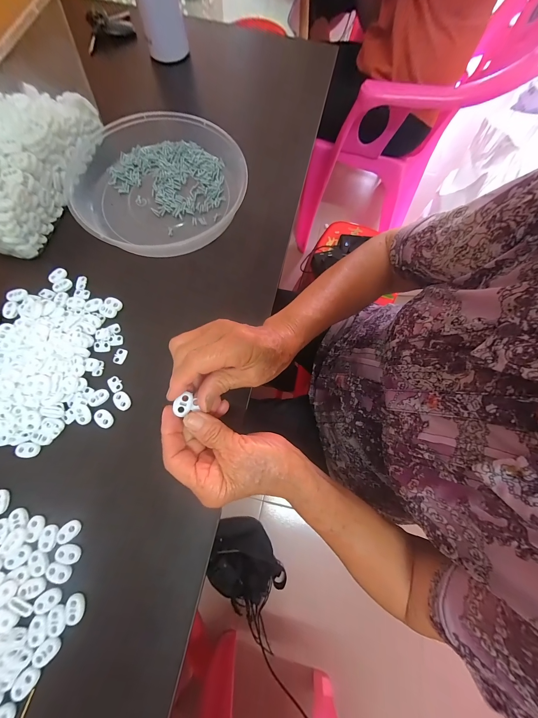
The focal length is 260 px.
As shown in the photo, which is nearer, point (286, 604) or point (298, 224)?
point (286, 604)

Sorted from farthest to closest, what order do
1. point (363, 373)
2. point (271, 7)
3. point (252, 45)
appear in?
point (271, 7) > point (252, 45) > point (363, 373)

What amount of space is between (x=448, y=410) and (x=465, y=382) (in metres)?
0.028

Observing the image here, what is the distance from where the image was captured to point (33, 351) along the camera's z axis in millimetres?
287

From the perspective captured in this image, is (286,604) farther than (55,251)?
Yes

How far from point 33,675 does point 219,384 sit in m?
0.294

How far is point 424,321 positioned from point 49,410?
0.400 meters

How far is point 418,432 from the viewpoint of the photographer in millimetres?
237

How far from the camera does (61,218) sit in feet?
1.182

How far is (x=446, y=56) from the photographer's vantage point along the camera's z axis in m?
0.751

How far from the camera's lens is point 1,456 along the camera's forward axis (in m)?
0.269

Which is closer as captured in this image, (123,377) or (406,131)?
(123,377)

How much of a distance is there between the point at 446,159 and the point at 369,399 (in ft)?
5.620

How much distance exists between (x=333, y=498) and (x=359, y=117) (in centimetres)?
98.6

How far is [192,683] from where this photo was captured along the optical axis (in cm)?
75.2

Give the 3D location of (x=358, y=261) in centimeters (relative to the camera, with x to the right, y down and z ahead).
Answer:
(10.6, -11.5, 30.3)

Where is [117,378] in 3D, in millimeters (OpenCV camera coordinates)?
(-178, 23, 300)

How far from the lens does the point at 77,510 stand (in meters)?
0.260

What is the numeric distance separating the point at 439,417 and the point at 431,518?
95 mm

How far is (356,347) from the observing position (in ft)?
1.230

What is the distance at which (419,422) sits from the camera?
0.793 ft

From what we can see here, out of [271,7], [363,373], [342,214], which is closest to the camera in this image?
[363,373]

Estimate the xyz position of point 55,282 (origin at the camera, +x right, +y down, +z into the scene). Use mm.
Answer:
(-274, -98, 329)
